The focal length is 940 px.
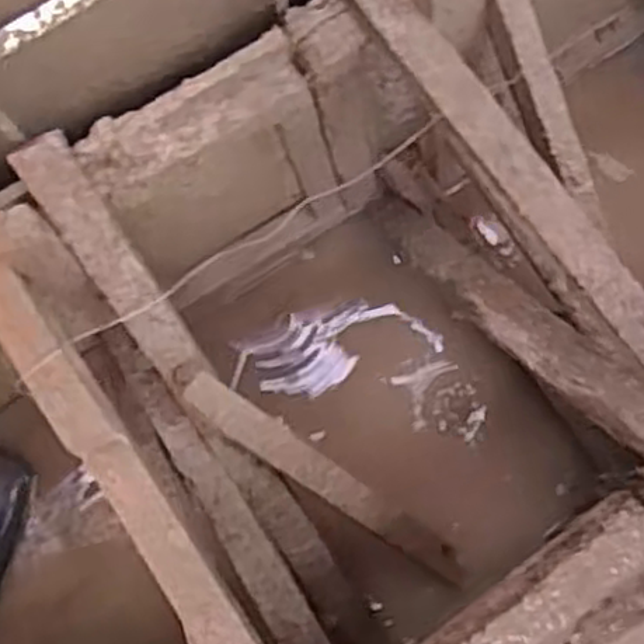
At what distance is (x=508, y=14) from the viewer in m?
0.922

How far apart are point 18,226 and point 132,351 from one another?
25.3 centimetres

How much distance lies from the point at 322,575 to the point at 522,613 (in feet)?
1.302

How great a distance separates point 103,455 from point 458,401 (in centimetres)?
55.9

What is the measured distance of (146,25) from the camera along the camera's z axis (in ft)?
3.401

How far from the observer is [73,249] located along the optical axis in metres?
0.939

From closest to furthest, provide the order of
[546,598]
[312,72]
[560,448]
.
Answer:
1. [546,598]
2. [312,72]
3. [560,448]

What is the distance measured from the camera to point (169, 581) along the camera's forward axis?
0.814m

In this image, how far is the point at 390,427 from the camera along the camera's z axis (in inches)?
50.24

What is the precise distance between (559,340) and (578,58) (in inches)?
25.22

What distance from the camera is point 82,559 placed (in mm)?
1304

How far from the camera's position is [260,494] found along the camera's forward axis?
106.1cm

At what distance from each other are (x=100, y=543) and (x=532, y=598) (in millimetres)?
699

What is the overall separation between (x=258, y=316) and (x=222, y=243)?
17.5cm

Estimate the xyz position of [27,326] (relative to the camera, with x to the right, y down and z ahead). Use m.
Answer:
(-0.245, 0.003, 0.842)

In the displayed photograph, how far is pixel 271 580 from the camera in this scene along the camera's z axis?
1.026 metres

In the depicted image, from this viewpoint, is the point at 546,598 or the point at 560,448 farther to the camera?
the point at 560,448

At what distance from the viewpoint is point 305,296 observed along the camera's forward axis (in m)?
1.356

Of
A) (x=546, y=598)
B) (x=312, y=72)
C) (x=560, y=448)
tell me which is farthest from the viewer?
(x=560, y=448)

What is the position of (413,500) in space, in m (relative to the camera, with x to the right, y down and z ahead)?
(0.123, 0.233, 1.229)

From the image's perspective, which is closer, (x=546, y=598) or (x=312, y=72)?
(x=546, y=598)

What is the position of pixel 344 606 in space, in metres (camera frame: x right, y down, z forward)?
(0.033, 0.358, 1.195)
